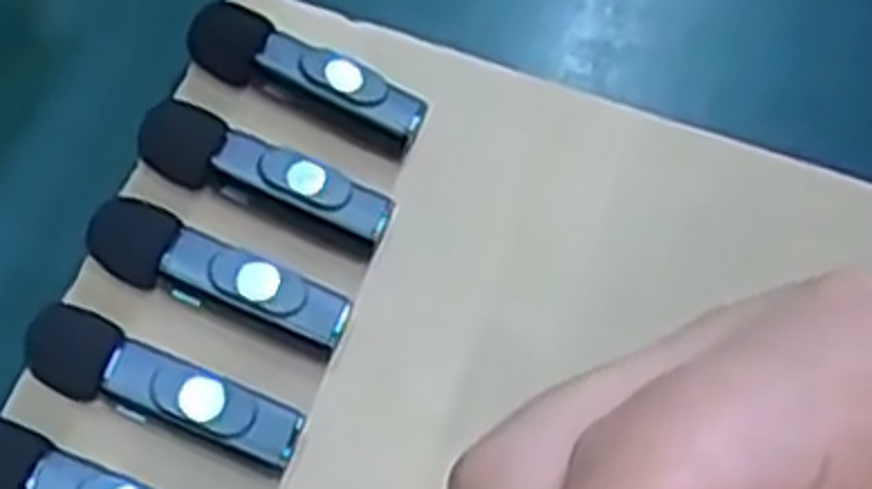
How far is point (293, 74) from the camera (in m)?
0.345
